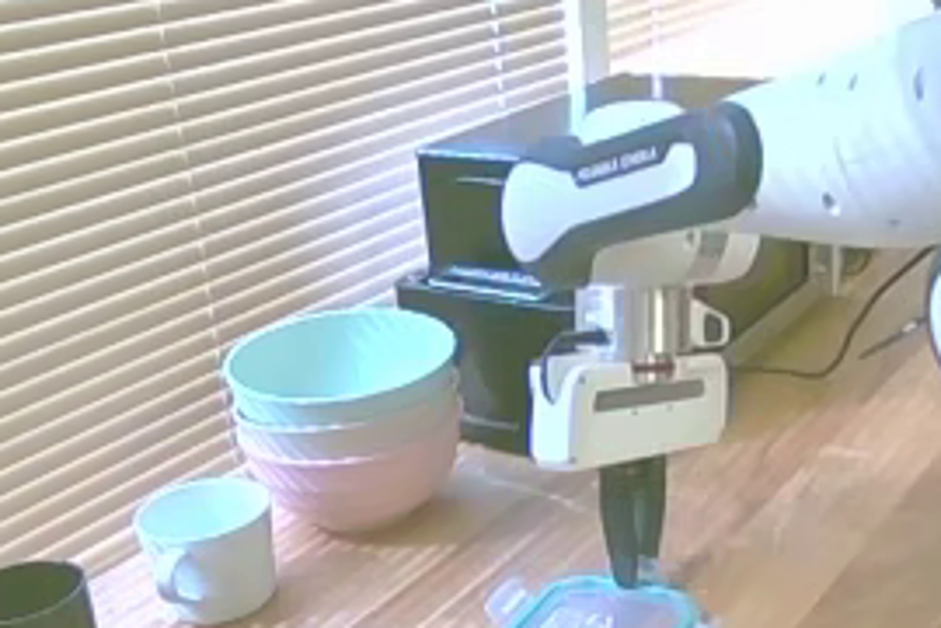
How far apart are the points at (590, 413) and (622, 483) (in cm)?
7.0
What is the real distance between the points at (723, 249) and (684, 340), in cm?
11.5
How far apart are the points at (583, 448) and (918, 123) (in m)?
0.390
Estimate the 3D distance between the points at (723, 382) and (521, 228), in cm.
26.8
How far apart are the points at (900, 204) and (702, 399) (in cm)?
40.6
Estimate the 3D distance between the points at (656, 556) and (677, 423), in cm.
10.2
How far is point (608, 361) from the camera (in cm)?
97.0
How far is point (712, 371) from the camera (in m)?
1.063
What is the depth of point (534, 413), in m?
0.957
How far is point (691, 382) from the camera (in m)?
1.050
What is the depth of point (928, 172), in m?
0.635
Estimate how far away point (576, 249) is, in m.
0.831
